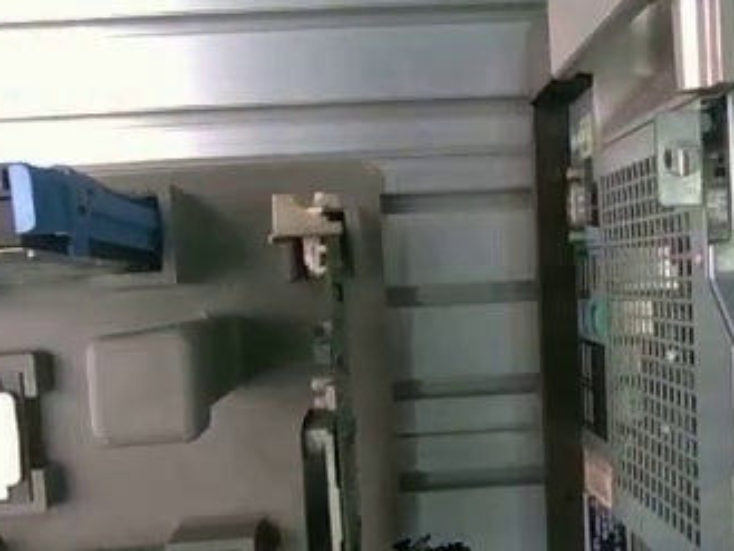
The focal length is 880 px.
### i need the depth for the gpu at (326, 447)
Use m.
0.294 m.

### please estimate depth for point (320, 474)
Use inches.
11.6 in.

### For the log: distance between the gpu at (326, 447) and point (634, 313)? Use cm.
11.1 cm.

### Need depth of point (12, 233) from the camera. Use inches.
8.6 in.

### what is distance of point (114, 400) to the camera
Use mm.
229 mm.

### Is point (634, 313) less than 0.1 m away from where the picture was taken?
No.

